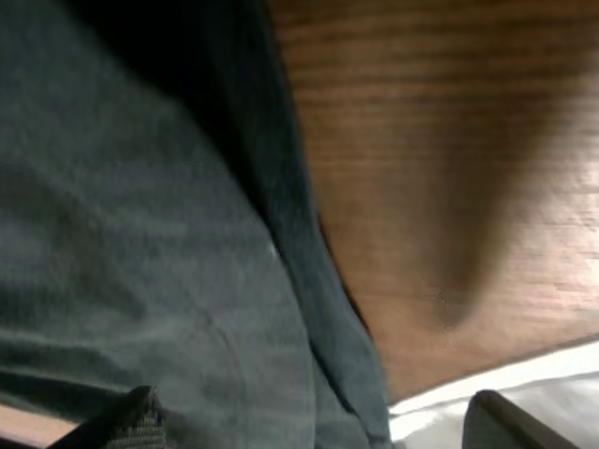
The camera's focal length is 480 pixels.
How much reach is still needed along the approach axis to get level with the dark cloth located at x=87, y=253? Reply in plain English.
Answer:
The forward offset of the dark cloth located at x=87, y=253 from the gripper's fingertips along the gripper's axis is 0.03 meters.
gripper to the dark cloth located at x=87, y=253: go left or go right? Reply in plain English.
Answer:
The dark cloth located at x=87, y=253 is positioned to the gripper's left.
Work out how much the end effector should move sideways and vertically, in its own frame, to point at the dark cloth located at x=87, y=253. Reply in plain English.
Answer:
Aligning the claw with the dark cloth located at x=87, y=253 in the end effector's frame takes 0.05 meters to the left and 0.02 meters up.
